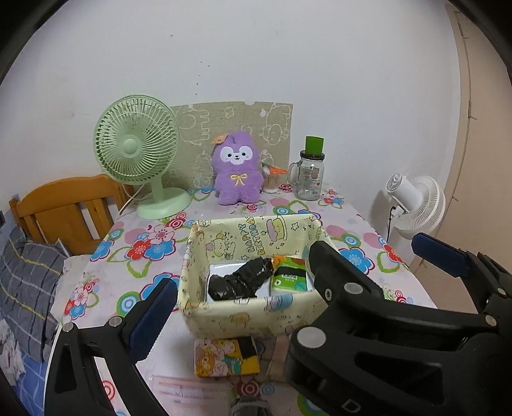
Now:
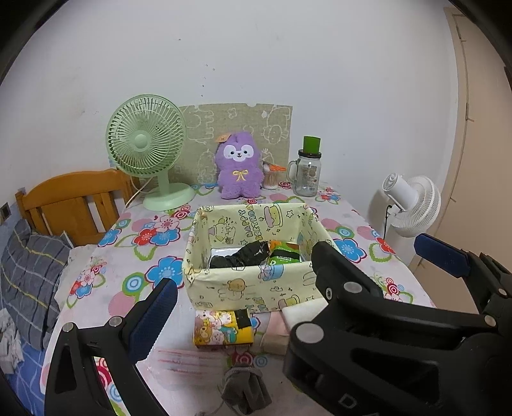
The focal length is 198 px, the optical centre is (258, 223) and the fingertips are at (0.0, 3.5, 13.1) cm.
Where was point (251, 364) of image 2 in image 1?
[258, 394]
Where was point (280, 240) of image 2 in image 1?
[284, 254]
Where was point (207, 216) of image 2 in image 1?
[203, 232]
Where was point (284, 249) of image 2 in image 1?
[289, 266]
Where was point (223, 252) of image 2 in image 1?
[222, 270]
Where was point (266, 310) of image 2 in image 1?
[271, 336]
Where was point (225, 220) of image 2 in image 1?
[224, 235]
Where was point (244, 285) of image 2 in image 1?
[248, 317]
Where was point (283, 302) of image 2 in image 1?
[290, 328]
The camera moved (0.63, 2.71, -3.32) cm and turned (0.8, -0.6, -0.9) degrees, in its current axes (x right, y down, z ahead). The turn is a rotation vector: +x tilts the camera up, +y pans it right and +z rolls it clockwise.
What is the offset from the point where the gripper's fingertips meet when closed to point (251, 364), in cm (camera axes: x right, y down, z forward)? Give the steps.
Match in image 1: (258, 394)
Lens distortion: too large to triangulate
Depth by eye ≈ 19.6 cm
Right of the camera ≈ -0.8 cm
Down from the camera ≈ 17.2 cm
From the fingertips = (right, down, depth) - fingertips = (-0.8, 17.2, 19.6) - (0.0, 3.5, 13.1) = (-0.8, 13.7, 6.5) cm
Between the fingers? no
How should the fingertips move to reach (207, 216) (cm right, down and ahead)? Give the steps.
Match in image 1: (203, 232)
Lens distortion: small
With the camera's turn undone = (203, 232) rotated by (-0.8, 0.6, 0.9) degrees = (205, 234)
Disparity in y = 234 - 216 = 18 px
Pixels from centre = 234 - 223 = 11 px
Depth = (focal length · move down - pixels from centre · move ahead) / disparity = (198 · 2.71 - 11 · (-3.32)) / 18 = (536.58 - (-36.52)) / 18 = 573.1 / 18 = 31.8 cm
Right of the camera ≈ -8.4 cm
Down from the camera ≈ -1.1 cm
From the fingertips = (right, down, depth) - fingertips = (-8.4, -1.1, 31.8) - (0.0, 3.5, 13.1) = (-8.4, -4.6, 18.7) cm
Between the fingers? no
